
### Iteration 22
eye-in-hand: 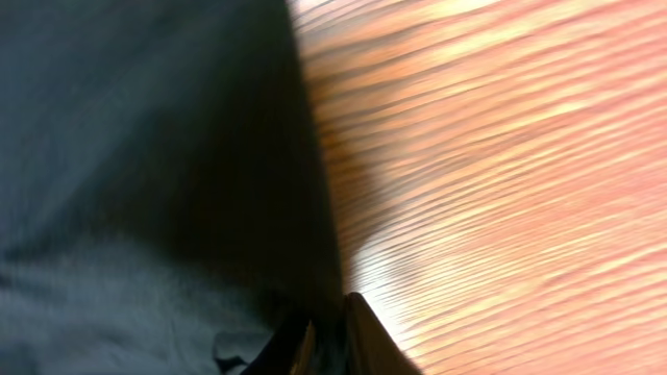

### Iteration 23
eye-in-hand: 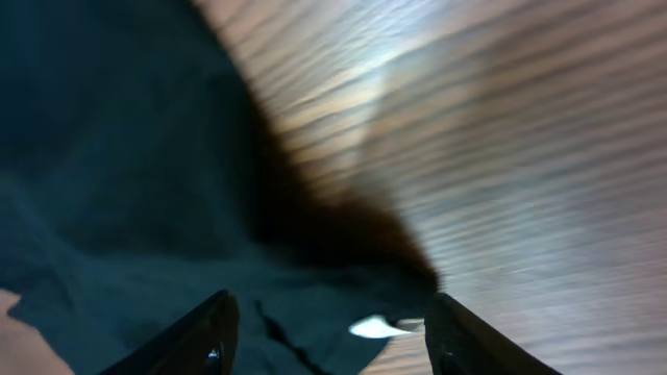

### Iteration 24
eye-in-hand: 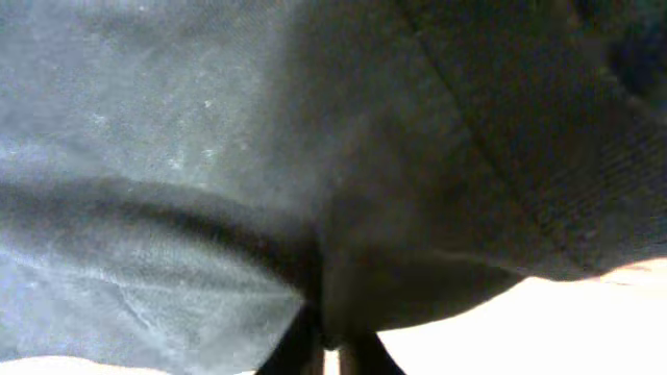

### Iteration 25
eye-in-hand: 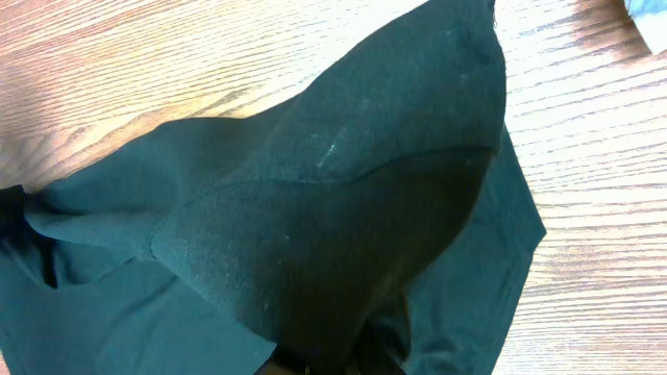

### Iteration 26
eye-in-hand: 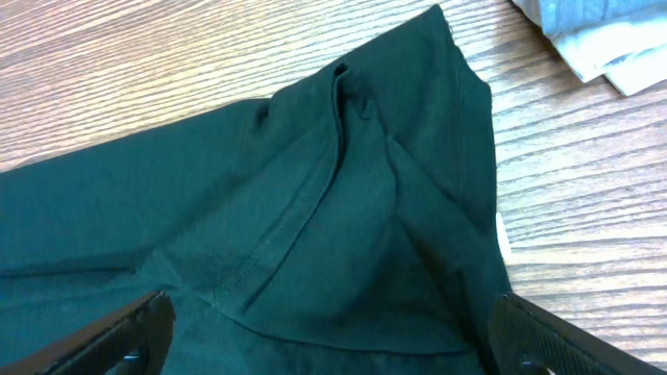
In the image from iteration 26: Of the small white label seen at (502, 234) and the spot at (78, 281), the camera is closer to the small white label seen at (502, 234).
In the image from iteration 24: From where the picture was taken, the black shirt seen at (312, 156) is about 8.6 cm away.
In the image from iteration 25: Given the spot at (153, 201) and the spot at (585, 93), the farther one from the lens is the spot at (153, 201).
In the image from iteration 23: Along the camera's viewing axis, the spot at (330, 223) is 18.4 cm out.
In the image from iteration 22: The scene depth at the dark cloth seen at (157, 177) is 15.5 cm.
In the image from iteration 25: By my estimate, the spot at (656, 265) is 23.6 cm from the camera.
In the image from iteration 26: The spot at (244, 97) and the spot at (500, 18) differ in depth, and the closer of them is the spot at (500, 18).
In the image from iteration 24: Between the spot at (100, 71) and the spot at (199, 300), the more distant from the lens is the spot at (199, 300).
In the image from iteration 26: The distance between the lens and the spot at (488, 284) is 19.0 cm.
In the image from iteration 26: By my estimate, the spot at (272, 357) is 21.6 cm from the camera.
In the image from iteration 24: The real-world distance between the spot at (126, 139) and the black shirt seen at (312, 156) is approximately 6.0 cm.
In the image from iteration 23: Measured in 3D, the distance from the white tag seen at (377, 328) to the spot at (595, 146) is 14.4 cm.
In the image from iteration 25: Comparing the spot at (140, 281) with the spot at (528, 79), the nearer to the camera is the spot at (528, 79).
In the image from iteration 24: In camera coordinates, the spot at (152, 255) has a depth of 11.3 cm.
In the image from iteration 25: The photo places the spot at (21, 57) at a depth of 34.8 cm.
